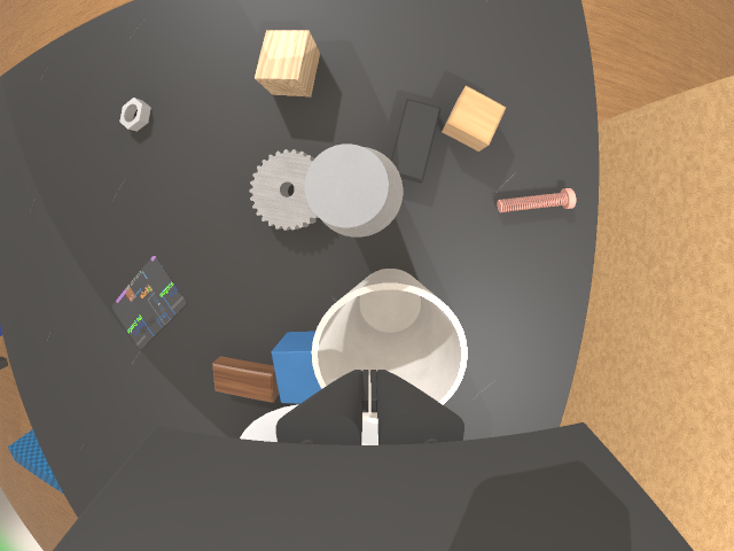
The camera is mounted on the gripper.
**Estimate the camera's range to the spot at (217, 246). (Unit: mm)**
around 262 mm

**Which is closer to where the photo was taken from, the block at pixel (295, 367) or the bottle at pixel (353, 189)?**
the bottle

**Quick check: how far is the bottle at pixel (353, 189) from the spot at (107, 403)? (Unit: mm)**
around 399 mm

